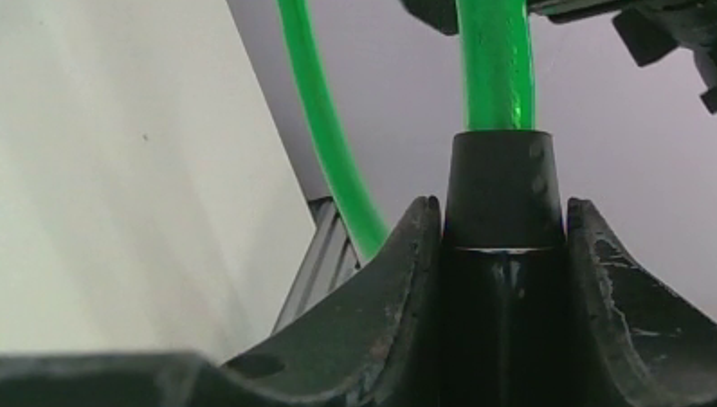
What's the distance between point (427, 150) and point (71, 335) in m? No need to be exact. 0.43
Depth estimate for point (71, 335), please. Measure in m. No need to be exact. 0.38
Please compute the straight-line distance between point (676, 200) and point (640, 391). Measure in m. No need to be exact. 0.73
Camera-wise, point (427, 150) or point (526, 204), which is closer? point (526, 204)
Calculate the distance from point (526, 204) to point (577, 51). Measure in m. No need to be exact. 0.60
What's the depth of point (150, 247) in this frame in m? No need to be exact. 0.46
